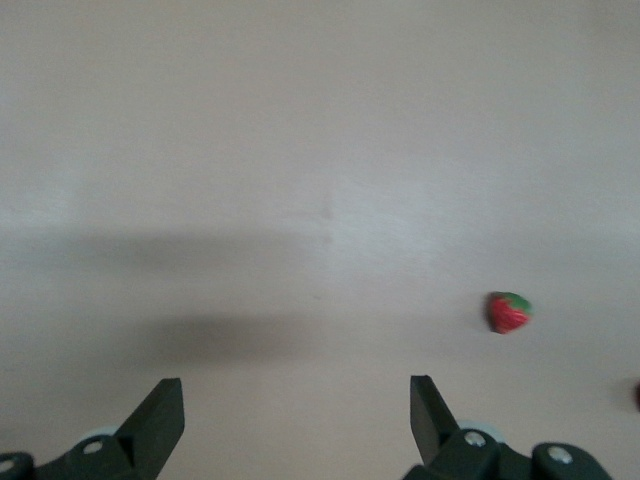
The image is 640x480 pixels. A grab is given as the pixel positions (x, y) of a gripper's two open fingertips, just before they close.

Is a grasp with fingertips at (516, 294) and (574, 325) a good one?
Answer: No

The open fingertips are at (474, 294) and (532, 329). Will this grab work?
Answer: Yes

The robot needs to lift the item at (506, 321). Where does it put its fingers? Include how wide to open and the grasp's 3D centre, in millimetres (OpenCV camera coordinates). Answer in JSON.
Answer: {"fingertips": [[474, 294], [533, 328]], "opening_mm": 64, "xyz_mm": [161, 62, 341]}

